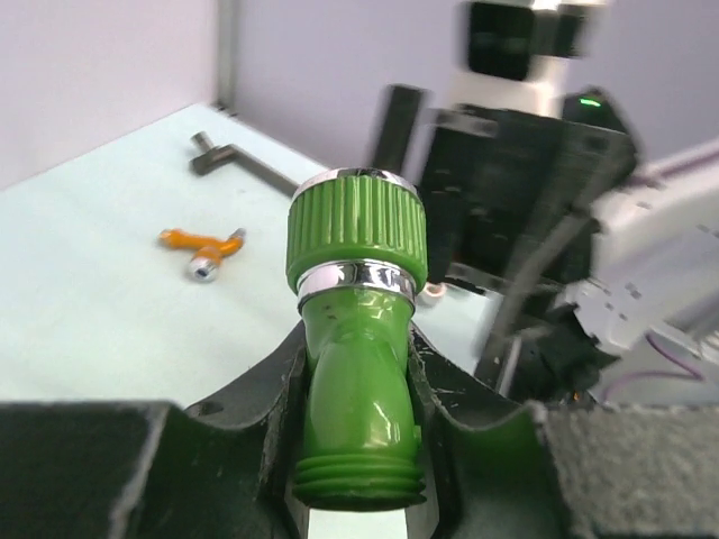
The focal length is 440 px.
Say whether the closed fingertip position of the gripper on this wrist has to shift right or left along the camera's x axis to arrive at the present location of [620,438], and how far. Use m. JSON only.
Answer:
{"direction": "right", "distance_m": 0.021}

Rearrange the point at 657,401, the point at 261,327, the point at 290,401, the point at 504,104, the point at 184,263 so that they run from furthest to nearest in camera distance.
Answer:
1. the point at 657,401
2. the point at 184,263
3. the point at 261,327
4. the point at 504,104
5. the point at 290,401

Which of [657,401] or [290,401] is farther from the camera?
[657,401]

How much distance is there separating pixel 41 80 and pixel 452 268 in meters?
0.642

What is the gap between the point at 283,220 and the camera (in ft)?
2.347

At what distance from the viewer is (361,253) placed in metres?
0.108

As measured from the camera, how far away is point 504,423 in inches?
1.30

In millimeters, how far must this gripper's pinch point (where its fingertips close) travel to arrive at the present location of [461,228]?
116

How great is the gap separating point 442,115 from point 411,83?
562 millimetres

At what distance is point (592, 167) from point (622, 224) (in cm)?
15.1

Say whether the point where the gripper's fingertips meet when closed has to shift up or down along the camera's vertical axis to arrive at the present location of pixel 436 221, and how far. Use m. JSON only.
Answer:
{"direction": "up", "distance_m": 0.046}

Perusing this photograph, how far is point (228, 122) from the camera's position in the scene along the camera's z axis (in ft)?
2.822

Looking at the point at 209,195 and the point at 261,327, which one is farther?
the point at 209,195

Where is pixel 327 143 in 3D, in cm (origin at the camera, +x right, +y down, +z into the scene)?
(-7.4, -26.6, 89.9)

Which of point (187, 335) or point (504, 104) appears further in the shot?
point (187, 335)

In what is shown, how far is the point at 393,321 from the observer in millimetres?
105

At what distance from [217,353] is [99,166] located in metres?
0.391

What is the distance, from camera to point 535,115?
0.219 metres

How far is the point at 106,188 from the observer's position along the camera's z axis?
2.174 feet

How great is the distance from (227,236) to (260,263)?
0.070 metres

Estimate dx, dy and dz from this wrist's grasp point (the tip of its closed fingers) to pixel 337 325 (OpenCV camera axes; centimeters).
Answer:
(-0.4, -0.6, -4.9)

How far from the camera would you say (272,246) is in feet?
2.204

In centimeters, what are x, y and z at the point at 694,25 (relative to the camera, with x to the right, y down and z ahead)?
(42.1, -31.5, 55.4)

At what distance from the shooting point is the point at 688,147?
2.070ft

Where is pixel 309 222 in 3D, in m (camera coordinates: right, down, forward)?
(-0.014, -0.013, 0.114)

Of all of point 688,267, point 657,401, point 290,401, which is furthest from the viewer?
point 657,401

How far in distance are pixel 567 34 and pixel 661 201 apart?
6.82 inches
